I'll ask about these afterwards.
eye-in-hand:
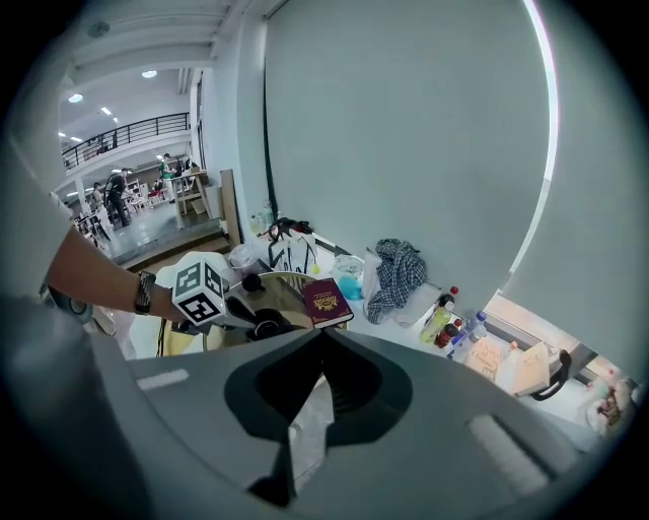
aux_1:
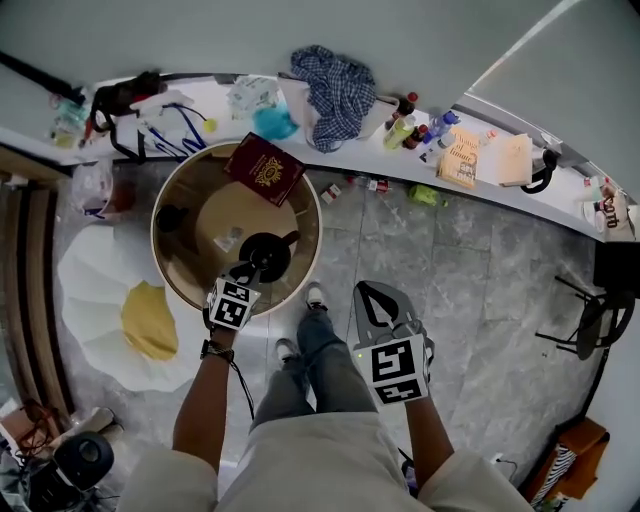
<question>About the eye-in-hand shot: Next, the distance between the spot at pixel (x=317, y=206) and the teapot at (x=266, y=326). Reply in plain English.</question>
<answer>Best guess: 81.4 centimetres.</answer>
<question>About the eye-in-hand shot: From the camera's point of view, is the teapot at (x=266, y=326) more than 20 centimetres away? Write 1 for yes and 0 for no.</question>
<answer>1</answer>
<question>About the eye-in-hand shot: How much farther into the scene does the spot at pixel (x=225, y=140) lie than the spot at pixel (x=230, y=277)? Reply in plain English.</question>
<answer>By about 37.9 centimetres.</answer>
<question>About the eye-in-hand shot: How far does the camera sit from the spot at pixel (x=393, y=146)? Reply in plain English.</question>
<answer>51.2 centimetres.</answer>
